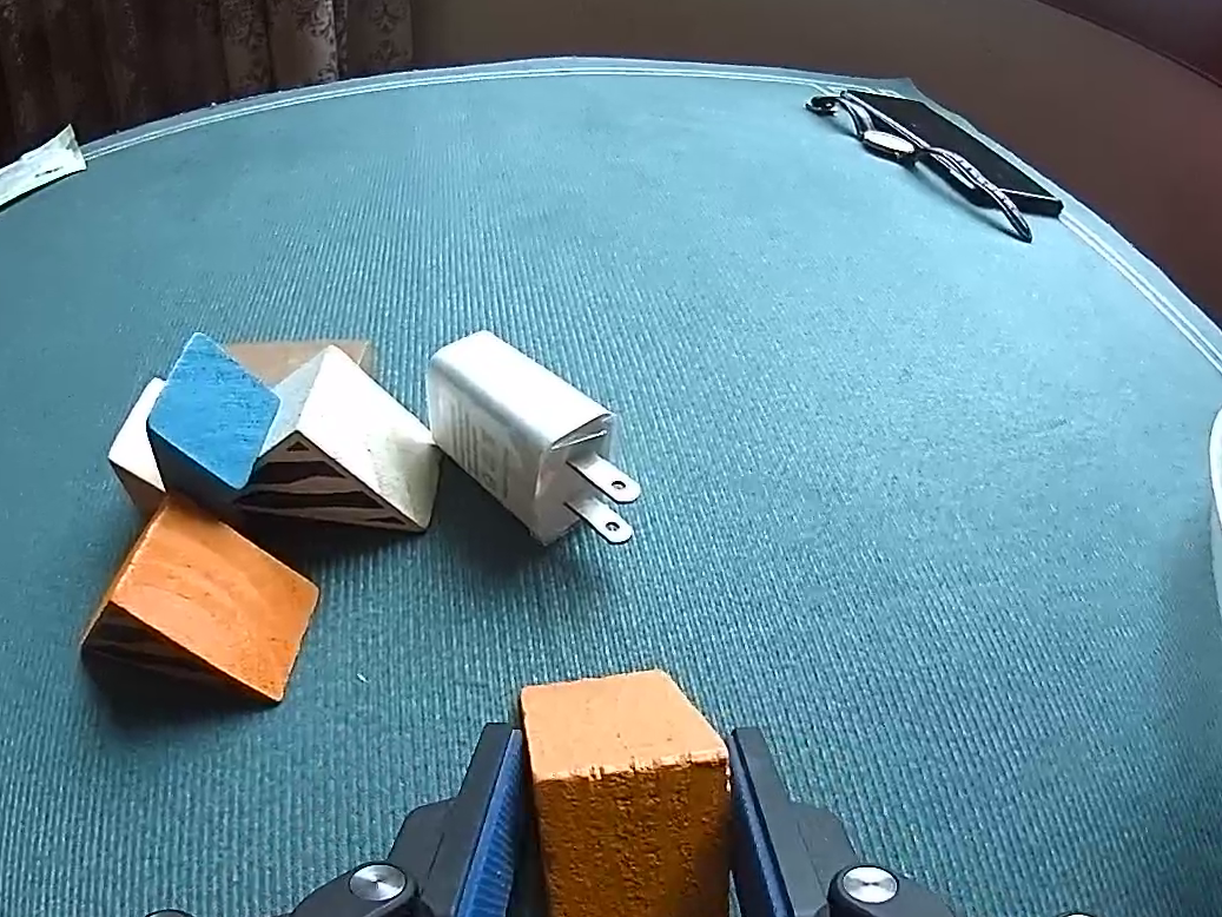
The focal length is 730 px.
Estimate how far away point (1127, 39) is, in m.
0.43
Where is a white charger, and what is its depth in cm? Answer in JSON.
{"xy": [526, 436], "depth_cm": 14.5}
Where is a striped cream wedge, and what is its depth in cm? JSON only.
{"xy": [352, 460], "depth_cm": 14.8}
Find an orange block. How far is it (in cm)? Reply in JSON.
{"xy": [626, 819], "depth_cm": 10.3}
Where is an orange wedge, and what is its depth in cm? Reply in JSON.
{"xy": [205, 604], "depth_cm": 12.8}
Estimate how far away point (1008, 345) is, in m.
0.24
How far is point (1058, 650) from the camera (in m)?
0.15
